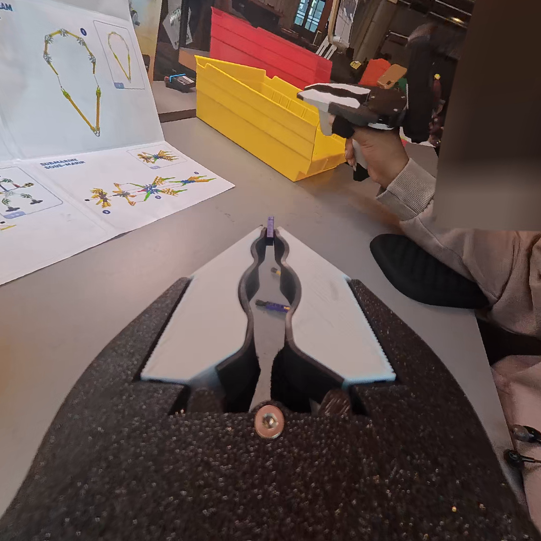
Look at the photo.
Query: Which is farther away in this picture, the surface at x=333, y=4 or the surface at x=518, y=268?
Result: surface at x=333, y=4
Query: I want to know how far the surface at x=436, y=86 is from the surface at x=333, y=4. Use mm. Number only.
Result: 737
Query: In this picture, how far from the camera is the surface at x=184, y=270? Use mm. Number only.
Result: 248
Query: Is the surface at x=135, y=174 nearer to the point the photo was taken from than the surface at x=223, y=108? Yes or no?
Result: Yes.
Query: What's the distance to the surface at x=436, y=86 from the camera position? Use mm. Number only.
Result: 303
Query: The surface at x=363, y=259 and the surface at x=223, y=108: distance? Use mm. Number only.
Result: 376
